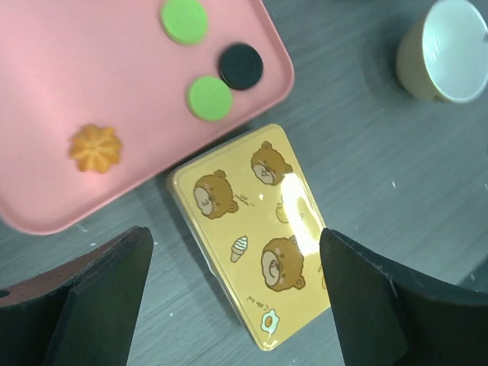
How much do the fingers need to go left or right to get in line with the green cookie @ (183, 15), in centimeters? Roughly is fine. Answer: left: 5
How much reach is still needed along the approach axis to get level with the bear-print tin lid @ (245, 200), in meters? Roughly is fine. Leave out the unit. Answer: 0.10
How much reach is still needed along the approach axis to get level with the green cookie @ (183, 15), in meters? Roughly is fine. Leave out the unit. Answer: 0.25
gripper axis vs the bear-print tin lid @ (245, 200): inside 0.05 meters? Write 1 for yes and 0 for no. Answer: 0
